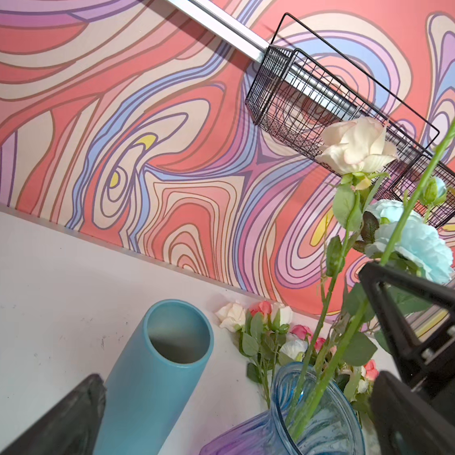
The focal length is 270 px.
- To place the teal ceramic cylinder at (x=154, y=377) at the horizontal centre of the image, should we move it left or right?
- Right.
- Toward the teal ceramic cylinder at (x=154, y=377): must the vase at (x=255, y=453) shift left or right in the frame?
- Left.
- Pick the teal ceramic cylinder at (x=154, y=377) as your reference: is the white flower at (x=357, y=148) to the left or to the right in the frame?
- Right.
